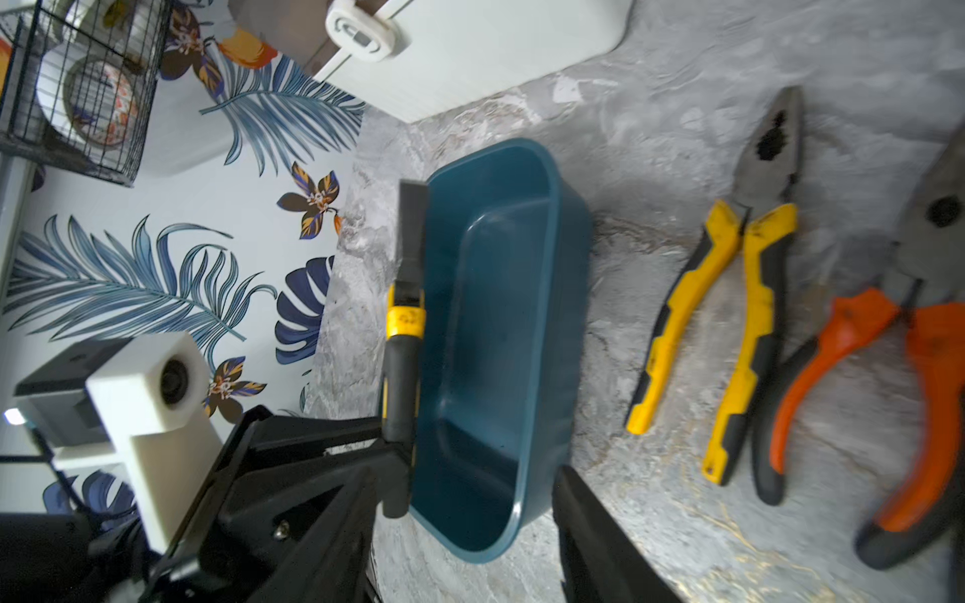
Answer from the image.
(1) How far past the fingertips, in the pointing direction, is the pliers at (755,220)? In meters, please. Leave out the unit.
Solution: 0.094
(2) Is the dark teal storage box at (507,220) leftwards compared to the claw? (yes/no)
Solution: No
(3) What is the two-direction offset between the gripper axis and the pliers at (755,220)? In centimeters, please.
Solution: 13.4 to the right, 4.6 up
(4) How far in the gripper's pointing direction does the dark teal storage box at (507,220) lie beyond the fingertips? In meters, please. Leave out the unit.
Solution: 0.231
